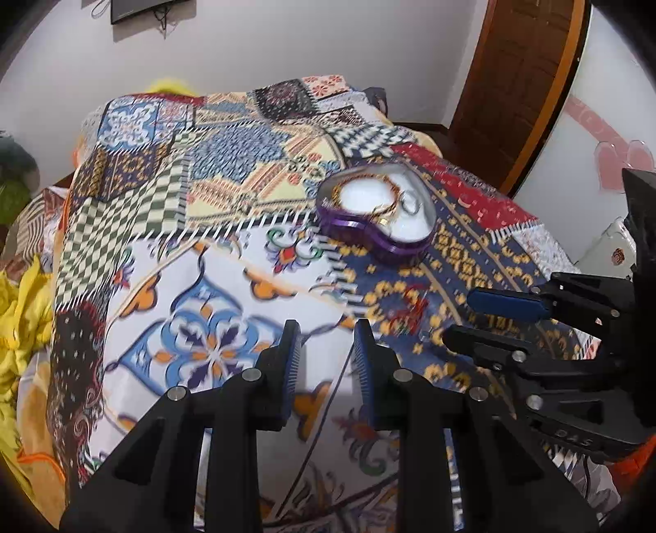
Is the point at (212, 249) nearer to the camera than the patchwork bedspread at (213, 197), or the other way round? The point at (212, 249)
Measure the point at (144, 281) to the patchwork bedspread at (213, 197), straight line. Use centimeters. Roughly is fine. 11 centimeters
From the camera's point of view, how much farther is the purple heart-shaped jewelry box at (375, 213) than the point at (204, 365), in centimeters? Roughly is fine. 7 centimeters
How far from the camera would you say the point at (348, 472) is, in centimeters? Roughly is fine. 9 centimeters
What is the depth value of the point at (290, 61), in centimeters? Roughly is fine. 101 centimeters
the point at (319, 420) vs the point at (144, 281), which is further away The point at (144, 281)
